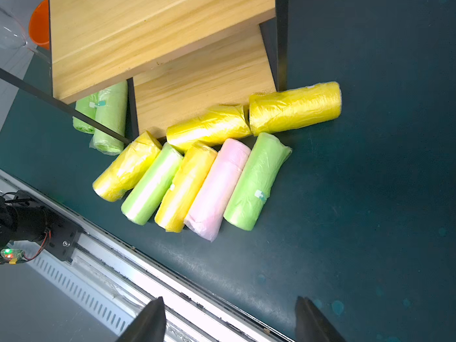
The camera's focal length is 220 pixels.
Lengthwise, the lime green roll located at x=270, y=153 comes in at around 13.8 cm.
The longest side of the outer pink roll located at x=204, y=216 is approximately 14.9 cm.
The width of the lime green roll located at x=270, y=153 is 5.0 cm.
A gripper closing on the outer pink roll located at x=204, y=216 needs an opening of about 4.7 cm.
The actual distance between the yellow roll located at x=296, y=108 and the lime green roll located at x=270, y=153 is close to 7.4 cm.
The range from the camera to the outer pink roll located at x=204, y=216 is 33.7 cm.
